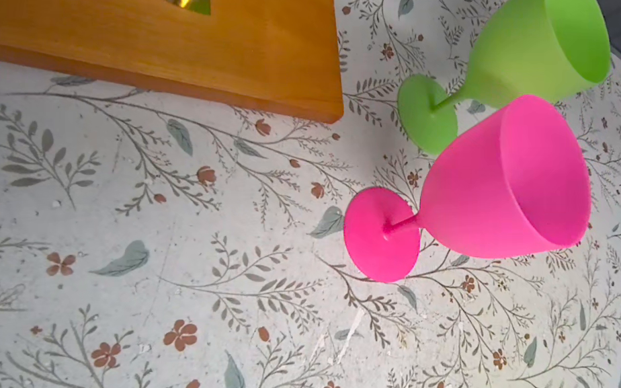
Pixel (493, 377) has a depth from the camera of 386 millimetres.
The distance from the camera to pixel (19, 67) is 296 millimetres.
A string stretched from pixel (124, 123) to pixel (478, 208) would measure 213 millimetres.
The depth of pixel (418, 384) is 350 millimetres.
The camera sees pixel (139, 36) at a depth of 307 millimetres.
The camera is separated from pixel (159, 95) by 324 millimetres.
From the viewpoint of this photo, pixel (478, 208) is 231 millimetres away.
